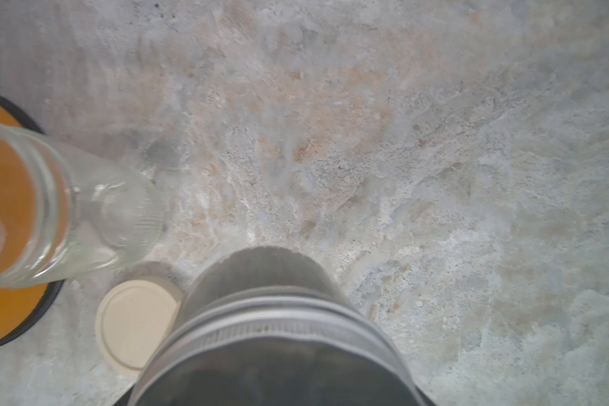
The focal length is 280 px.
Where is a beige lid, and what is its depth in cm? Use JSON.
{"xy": [137, 311], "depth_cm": 24.0}
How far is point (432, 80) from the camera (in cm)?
23.5
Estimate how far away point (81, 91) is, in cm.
25.0
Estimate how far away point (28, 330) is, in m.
0.261
